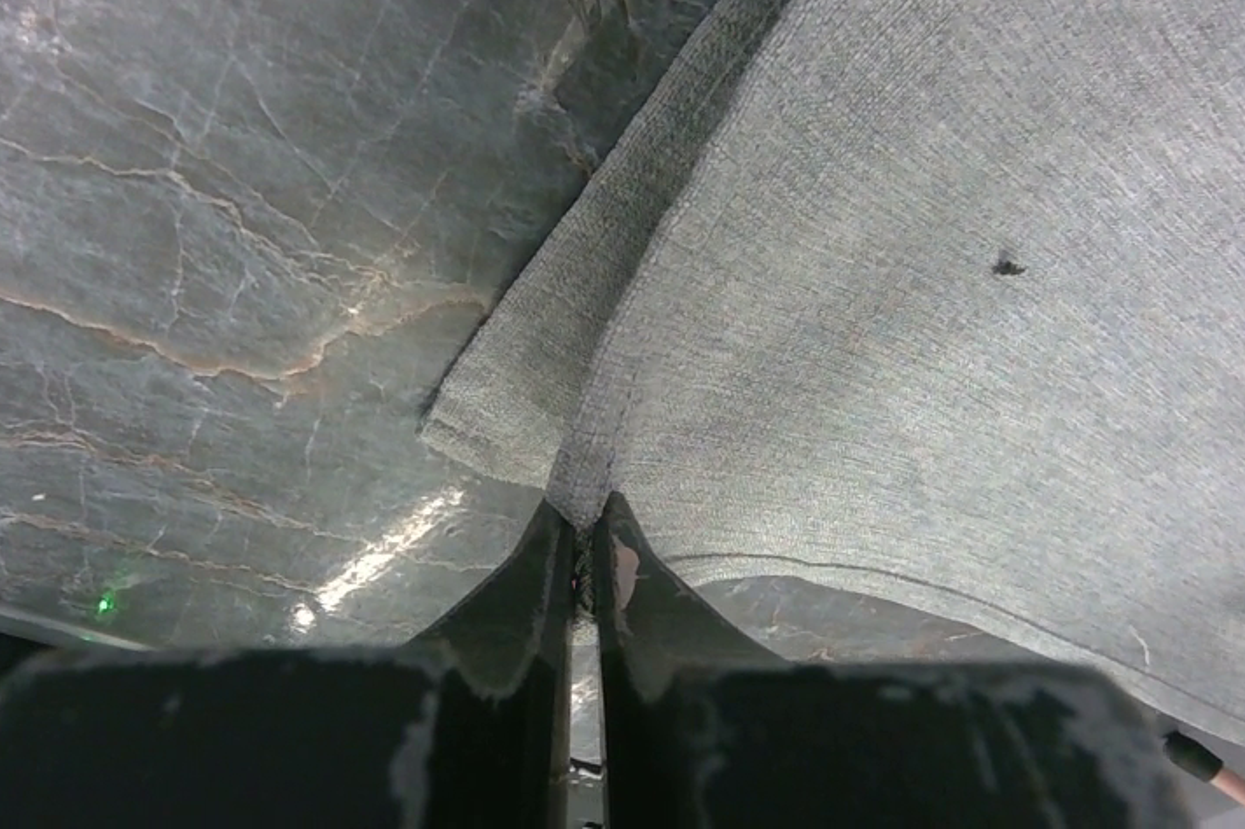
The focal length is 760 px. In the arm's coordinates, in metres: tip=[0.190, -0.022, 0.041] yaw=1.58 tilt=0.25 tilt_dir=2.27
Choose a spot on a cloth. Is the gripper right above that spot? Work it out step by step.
Cloth: at (1001, 448)
Where the gripper would land: (556, 395)
Error right in the picture ≈ 0.129 m
Error up in the picture ≈ -0.039 m
Picture right, in the arm's axes = (cos(yaw), sin(yaw)) = (cos(1.58), sin(1.58)) = (-0.009, 1.000)
Picture up, in the arm's axes = (-sin(yaw), cos(yaw)) = (-1.000, -0.009)
Move = error right × picture right + error up × picture up = 0.129 × (-0.009, 1.000) + (-0.039) × (-1.000, -0.009) = (0.038, 0.129) m
Goal = tip + move = (0.190, -0.022) + (0.038, 0.129) = (0.228, 0.107) m
Length of the move = √(0.038² + 0.129²) = 0.134 m
Lined up (within 0.02 m)? 0.134 ≥ 0.02, so no
